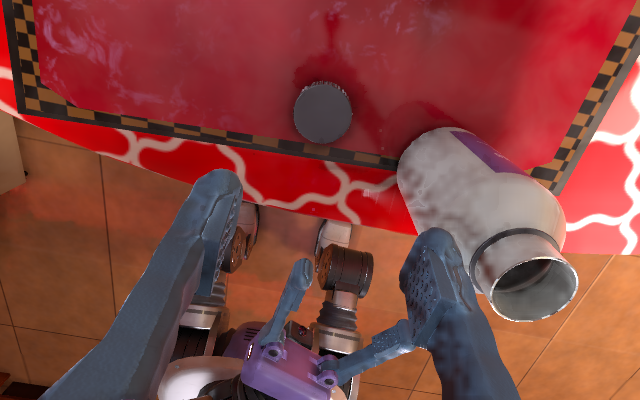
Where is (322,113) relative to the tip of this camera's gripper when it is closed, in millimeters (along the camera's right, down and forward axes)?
(0, -83, 140)

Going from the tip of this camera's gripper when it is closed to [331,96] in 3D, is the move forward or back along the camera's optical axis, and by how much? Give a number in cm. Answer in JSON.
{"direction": "forward", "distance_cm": 13.4}

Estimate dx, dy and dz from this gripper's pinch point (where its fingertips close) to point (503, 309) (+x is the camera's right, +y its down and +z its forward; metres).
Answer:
(0.096, 0.046, 0.048)

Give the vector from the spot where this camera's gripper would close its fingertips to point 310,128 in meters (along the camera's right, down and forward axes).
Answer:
(-0.010, -0.072, 0.146)

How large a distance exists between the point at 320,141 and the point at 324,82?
0.05 metres

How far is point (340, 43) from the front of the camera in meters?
0.27

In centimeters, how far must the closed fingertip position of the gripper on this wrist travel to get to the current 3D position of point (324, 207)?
20.5

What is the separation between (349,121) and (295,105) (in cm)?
4.5

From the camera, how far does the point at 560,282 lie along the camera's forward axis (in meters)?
0.18

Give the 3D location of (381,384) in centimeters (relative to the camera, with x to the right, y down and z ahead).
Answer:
(29.1, 87.4, 161.8)

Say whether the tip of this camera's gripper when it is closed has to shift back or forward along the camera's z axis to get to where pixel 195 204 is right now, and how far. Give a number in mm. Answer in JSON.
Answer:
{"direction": "back", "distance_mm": 26}

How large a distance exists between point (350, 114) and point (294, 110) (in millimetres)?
45

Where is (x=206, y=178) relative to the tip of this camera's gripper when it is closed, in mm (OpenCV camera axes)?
(-41, -20, -17)

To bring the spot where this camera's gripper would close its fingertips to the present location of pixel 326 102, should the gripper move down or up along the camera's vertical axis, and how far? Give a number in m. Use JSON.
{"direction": "up", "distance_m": 0.090}

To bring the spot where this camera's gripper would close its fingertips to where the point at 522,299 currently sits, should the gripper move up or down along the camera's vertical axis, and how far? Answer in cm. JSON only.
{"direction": "down", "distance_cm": 4.3}

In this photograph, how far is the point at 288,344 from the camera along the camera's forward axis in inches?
13.51

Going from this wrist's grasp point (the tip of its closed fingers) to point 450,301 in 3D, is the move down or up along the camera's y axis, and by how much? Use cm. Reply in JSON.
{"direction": "down", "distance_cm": 1.7}

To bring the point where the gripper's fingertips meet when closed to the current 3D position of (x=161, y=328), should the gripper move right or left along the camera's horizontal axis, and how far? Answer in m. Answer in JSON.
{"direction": "left", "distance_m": 0.034}

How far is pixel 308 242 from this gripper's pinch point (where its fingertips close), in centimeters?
114.2

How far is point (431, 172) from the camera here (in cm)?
23.8
